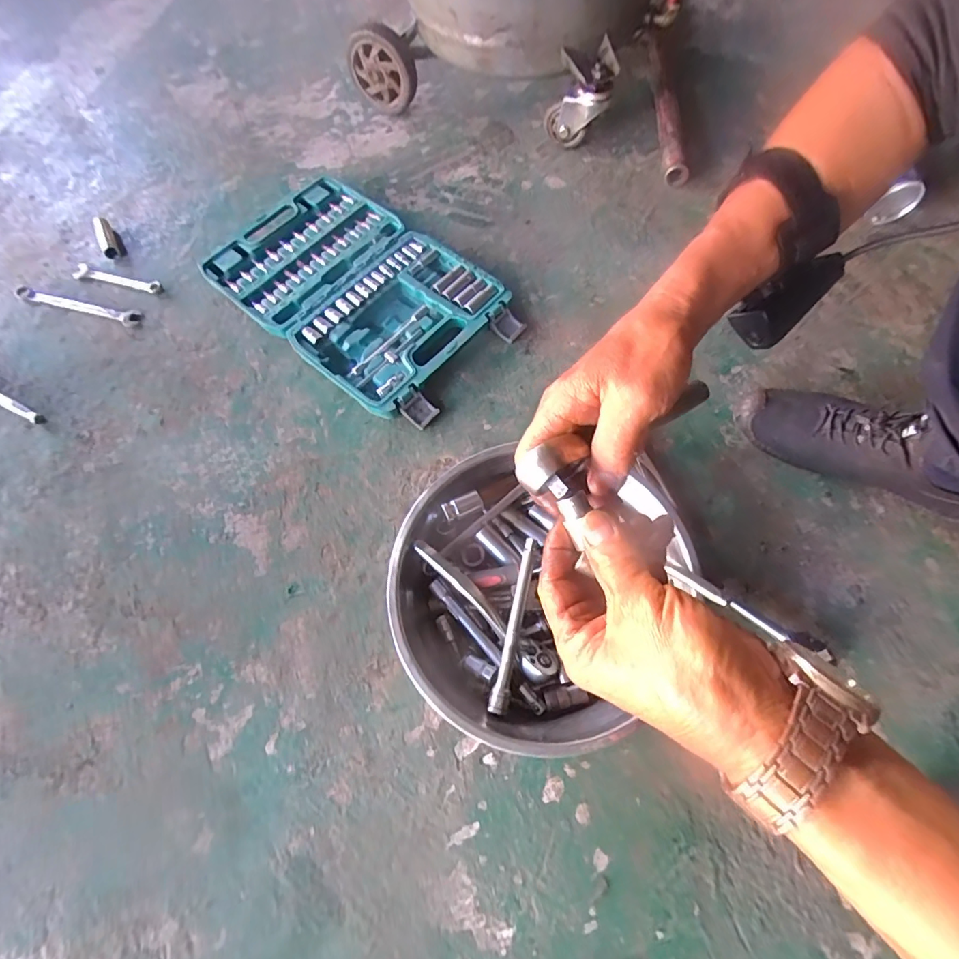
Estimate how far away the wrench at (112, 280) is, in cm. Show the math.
Edges: (75, 271), (163, 288)
Physical size parallel to the image plane ≈ 12.7 cm
Size in the image = √((163 - 75)² + (288 - 271)²) = 90 px
Focal length ≈ 490 px
Distance from the camera = focal length · physical size / size in the image = 490 · 12.7 / 90 = 69.1 cm
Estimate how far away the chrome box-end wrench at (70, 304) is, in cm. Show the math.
Edges: (15, 293), (141, 321)
Physical size parallel to the image plane ≈ 18.1 cm
Size in the image = √((141 - 15)² + (321 - 293)²) = 129 px
Distance from the camera = focal length · physical size / size in the image = 490 · 18.1 / 129 = 68.8 cm
